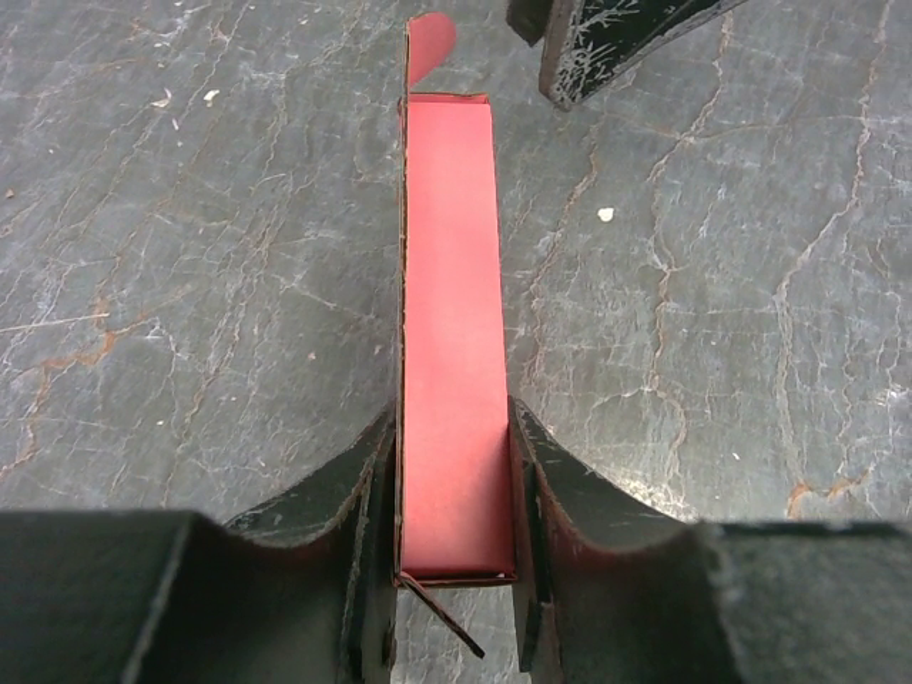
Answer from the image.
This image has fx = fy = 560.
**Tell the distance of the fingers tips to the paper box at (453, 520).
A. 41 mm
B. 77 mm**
A.

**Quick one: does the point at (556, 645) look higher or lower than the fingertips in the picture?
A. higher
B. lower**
B.

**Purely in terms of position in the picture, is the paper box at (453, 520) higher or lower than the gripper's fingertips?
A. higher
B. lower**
B.

